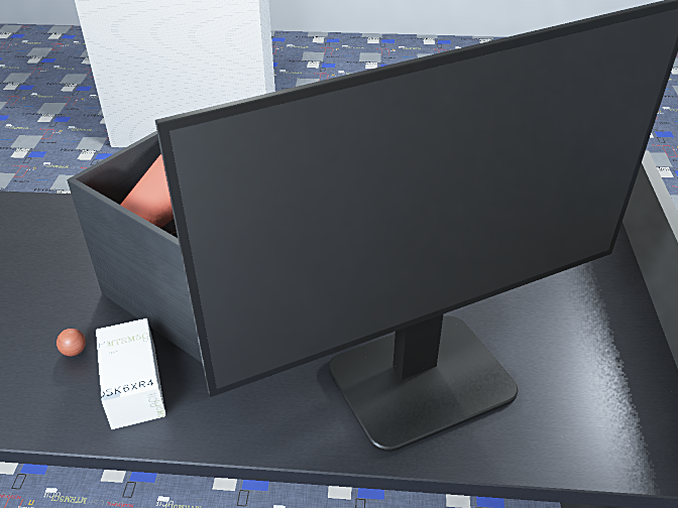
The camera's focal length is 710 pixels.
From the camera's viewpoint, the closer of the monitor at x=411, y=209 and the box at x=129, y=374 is the monitor.
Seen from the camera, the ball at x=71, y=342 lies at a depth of 99.1 centimeters.
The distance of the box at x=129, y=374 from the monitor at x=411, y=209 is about 43.1 centimeters.
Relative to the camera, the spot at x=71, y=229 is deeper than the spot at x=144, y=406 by 32.6 centimeters.
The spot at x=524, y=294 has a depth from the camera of 111.0 centimeters.
